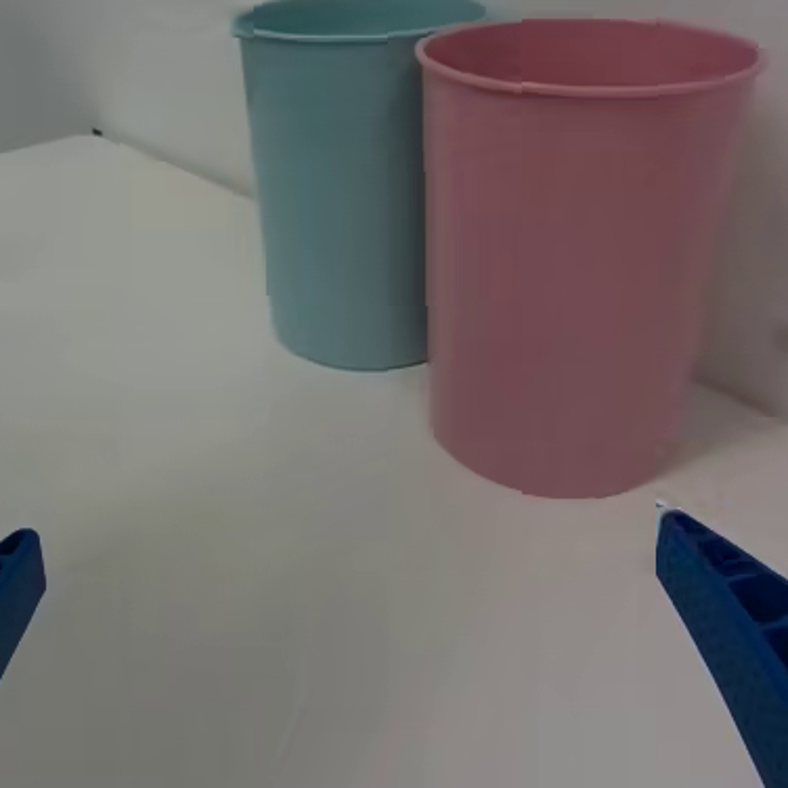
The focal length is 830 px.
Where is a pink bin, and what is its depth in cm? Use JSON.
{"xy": [573, 210], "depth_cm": 36.4}
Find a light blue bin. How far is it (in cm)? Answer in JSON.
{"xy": [334, 107], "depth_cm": 46.9}
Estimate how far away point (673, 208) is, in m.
0.365
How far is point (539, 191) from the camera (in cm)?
36.4
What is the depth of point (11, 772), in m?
0.320
